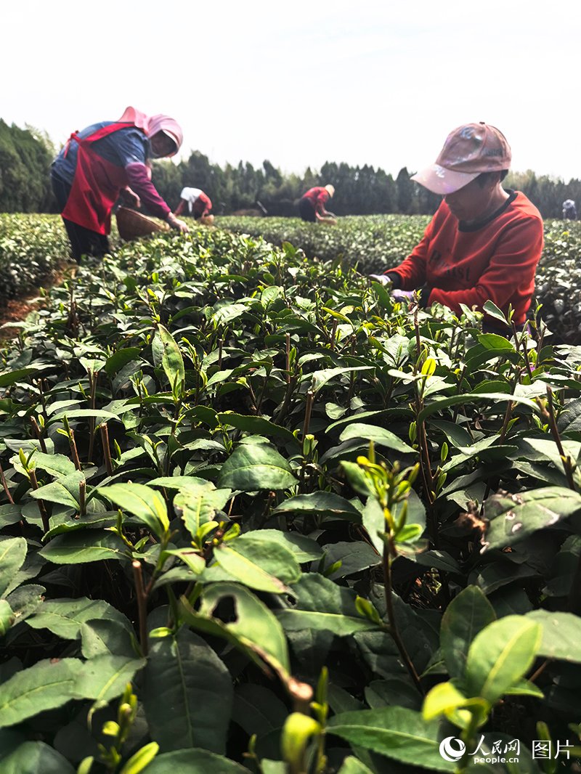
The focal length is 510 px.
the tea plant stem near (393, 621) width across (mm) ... 5
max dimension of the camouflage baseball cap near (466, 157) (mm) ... 233
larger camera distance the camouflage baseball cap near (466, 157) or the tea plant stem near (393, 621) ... camouflage baseball cap
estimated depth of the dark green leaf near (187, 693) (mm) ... 370
